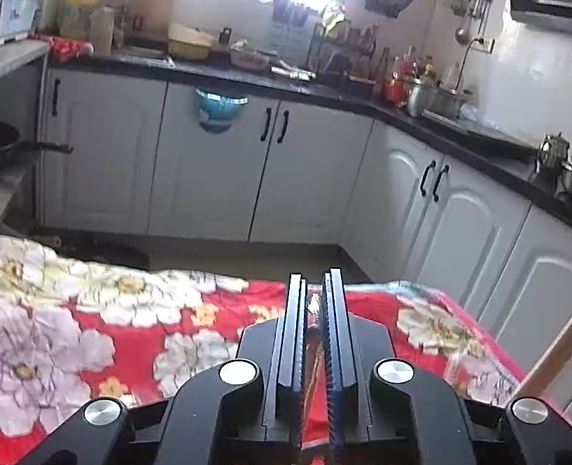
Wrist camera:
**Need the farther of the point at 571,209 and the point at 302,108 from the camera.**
The point at 302,108.

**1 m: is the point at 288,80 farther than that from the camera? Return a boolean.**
True

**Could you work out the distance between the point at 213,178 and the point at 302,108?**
0.42 m.

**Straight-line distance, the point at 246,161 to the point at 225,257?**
0.41 m.

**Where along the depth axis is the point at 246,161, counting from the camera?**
1.60 m.

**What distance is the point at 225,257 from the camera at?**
1.74 m.

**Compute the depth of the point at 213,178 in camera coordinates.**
1.59 m.

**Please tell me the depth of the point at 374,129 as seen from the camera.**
1.70 m.

